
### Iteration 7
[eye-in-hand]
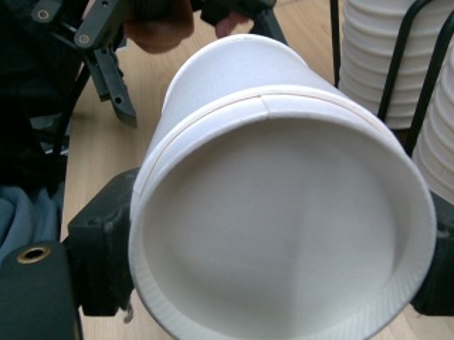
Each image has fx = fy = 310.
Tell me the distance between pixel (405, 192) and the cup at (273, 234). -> 2.9 cm.
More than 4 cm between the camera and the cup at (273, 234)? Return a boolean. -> True
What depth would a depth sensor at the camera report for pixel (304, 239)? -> 6.8 cm.
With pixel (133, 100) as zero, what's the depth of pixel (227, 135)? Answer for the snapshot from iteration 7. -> -32.9 cm.

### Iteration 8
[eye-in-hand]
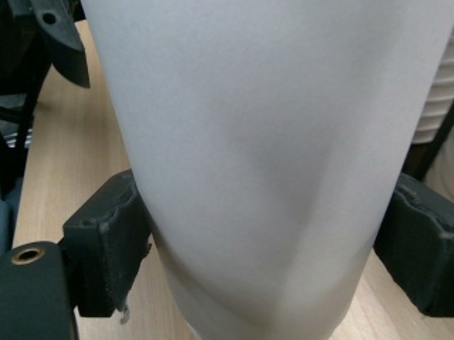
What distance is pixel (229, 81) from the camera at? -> 4.7 cm.
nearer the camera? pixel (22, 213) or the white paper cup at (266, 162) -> The white paper cup at (266, 162).
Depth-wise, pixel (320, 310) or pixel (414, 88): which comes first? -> Pixel (414, 88).
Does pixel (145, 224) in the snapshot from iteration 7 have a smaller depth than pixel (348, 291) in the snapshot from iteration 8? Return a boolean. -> True
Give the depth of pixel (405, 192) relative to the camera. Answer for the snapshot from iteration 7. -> 6.3 cm.
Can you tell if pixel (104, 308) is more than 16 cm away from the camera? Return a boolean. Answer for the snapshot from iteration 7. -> False
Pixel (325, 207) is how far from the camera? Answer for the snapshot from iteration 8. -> 6.1 cm.
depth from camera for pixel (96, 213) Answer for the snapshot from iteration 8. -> 7.2 cm.
